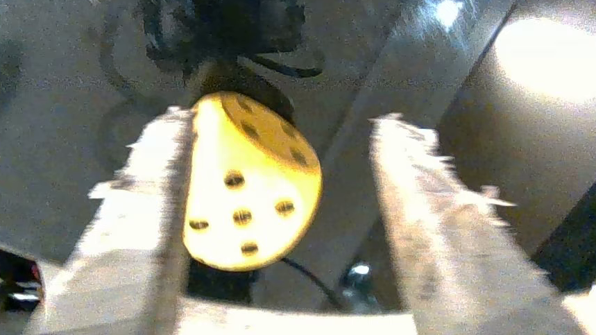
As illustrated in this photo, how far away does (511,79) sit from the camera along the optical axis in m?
0.214

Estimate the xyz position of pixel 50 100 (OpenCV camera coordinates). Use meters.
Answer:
(-0.103, -0.028, 0.175)

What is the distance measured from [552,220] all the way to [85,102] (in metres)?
0.253

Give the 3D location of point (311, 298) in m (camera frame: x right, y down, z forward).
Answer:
(0.007, 0.075, 0.262)

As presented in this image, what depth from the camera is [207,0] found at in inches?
6.65

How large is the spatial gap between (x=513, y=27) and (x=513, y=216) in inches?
4.28

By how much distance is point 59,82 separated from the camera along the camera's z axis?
0.565ft

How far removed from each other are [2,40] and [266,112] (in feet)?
0.355

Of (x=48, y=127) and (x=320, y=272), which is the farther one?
(x=320, y=272)

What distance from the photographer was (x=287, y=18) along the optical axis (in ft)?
0.589

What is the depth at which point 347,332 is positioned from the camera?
281 mm

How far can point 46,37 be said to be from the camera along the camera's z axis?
0.532ft

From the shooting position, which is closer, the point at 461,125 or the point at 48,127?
the point at 48,127

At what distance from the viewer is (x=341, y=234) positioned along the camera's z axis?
242mm

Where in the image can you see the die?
[249, 181]

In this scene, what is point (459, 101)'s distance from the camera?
0.216 meters

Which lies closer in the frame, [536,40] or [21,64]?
[21,64]

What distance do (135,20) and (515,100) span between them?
0.175 meters
